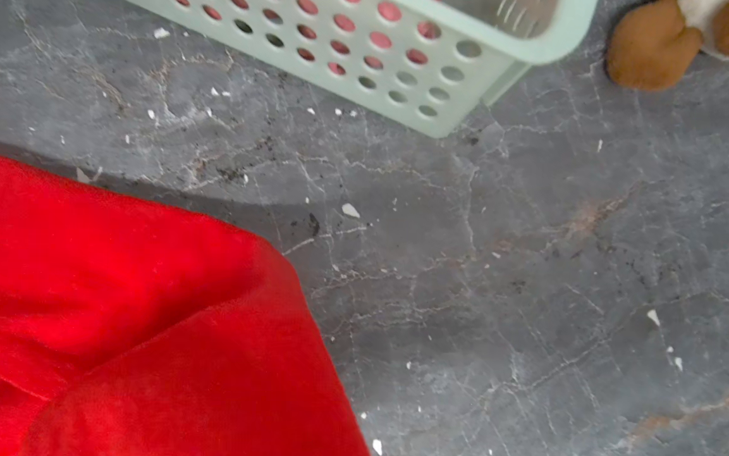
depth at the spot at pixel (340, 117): 21.9 centimeters.
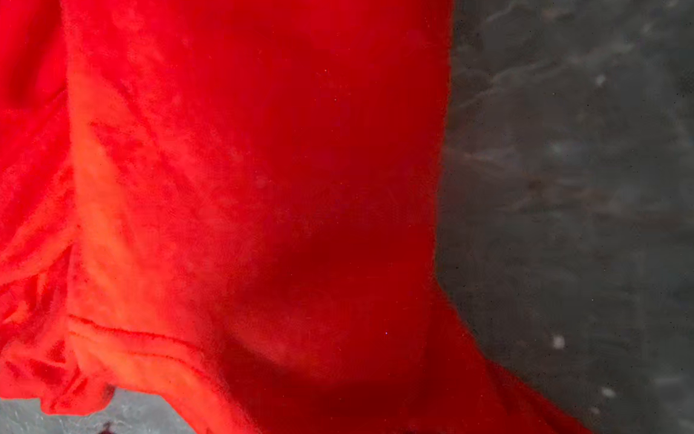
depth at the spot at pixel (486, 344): 10.3 centimeters.
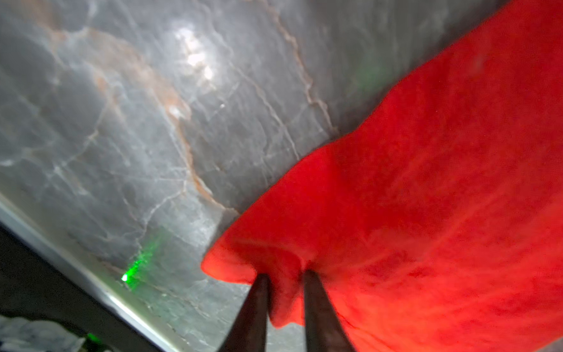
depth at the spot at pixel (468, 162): 6.2 centimeters.
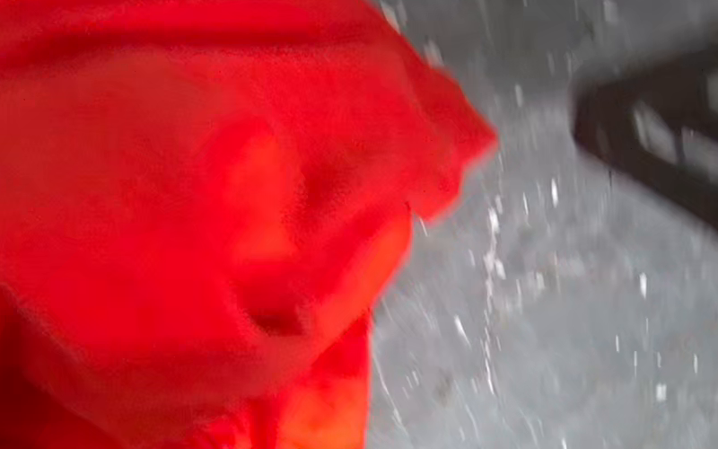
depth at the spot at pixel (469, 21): 29.6 centimeters.
